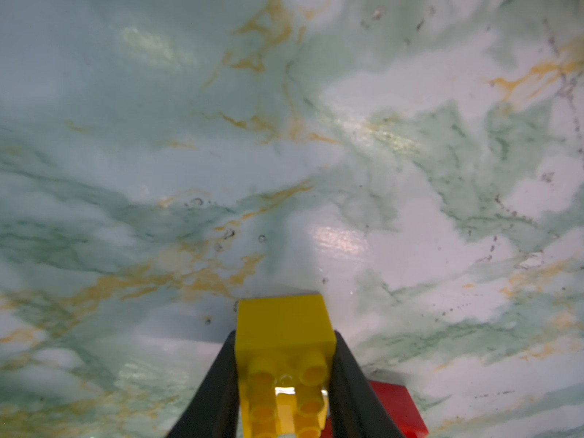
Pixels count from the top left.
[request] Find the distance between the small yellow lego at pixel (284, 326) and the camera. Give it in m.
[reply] Approximately 0.086 m.
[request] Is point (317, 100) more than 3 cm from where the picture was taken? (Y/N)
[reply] Y.
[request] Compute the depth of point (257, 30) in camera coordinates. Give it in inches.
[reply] Roughly 2.3 in from the viewpoint.
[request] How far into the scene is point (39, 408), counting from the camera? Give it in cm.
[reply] Roughly 10.1 cm from the viewpoint.
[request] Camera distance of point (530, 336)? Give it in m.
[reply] Depth: 0.138 m.
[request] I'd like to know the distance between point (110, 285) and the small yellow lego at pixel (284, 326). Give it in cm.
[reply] 6.1 cm or so.
